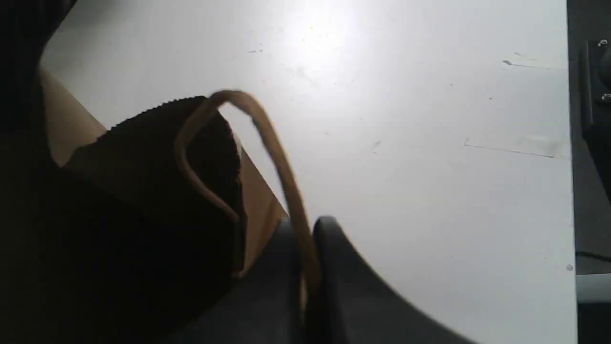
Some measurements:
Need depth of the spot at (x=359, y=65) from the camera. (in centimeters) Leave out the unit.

50.3

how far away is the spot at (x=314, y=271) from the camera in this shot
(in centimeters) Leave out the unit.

9.8

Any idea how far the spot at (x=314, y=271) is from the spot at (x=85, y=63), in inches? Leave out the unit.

23.5

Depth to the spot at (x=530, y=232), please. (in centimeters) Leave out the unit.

37.0

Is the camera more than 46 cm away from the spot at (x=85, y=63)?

yep

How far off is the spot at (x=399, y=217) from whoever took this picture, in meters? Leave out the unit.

0.398

